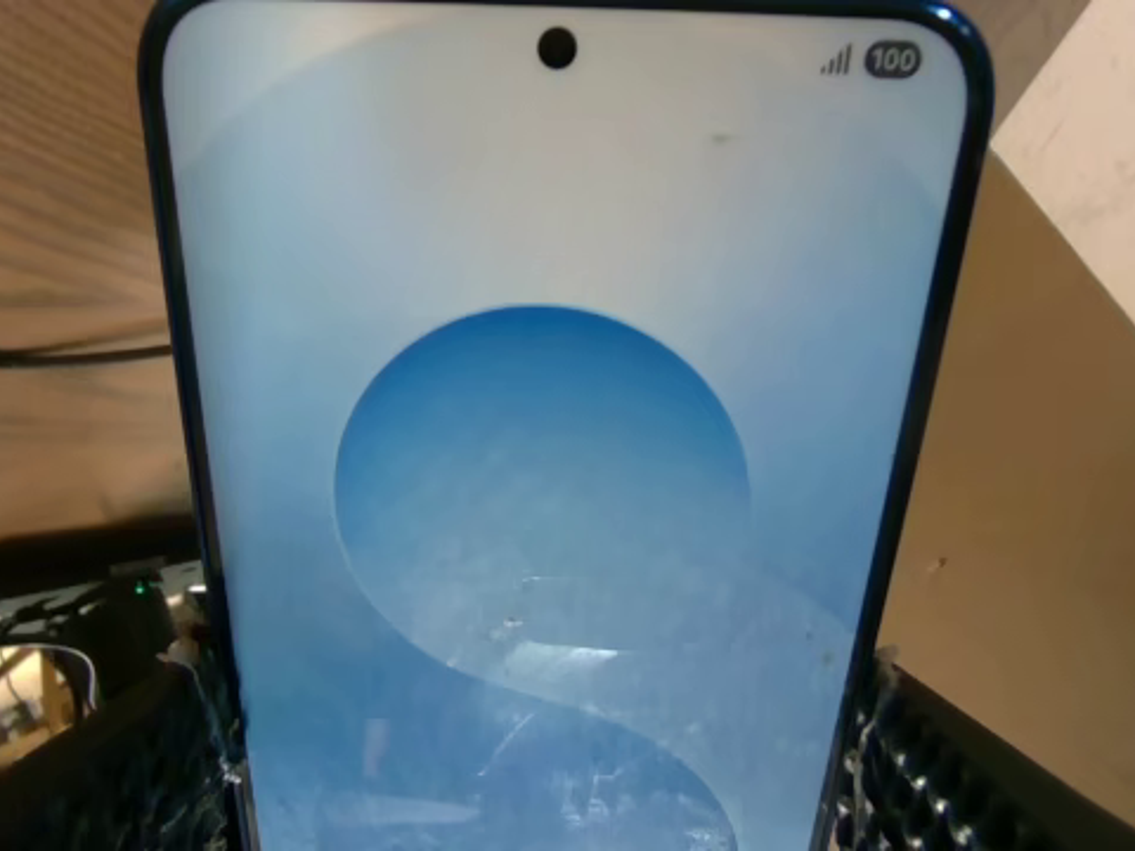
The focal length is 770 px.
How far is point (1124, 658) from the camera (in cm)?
77.2
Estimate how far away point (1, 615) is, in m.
0.419
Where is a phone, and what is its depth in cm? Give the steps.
Position in the image: (566, 228)
Edges: (188, 425), (922, 427)
Size in the image = √((922 − 188)² + (427 − 425)²) = 734 px
True size ≈ 7.7 cm
Distance = focal length × true size ÷ size in the image = 770 × 7.7 ÷ 734 = 8.1 cm
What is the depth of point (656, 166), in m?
0.072
